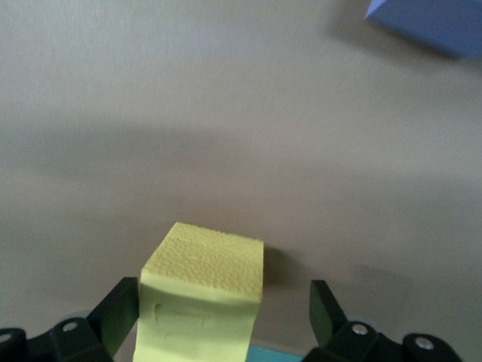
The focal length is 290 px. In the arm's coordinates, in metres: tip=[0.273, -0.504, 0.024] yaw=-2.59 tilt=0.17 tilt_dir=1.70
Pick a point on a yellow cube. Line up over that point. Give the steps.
Yellow cube: at (204, 298)
Spot straight below the gripper: (225, 294)
Gap right in the picture ≈ -0.006 m
Gap up in the picture ≈ 0.015 m
Picture right, in the arm's axes = (cos(yaw), sin(yaw)) = (cos(-2.59), sin(-2.59)) = (-0.852, -0.524)
Picture up, in the arm's axes = (-sin(yaw), cos(yaw)) = (0.524, -0.852)
Move = gap right * picture right + gap up * picture up = -0.006 * (-0.852, -0.524) + 0.015 * (0.524, -0.852) = (0.013, -0.010) m
Target = tip + move = (0.273, -0.504) + (0.013, -0.010) = (0.286, -0.514) m
Distance to move = sqrt(0.013^2 + (-0.010)^2) = 0.016 m
Lined up before the move (within 0.02 m)? 0.016 < 0.02, so yes
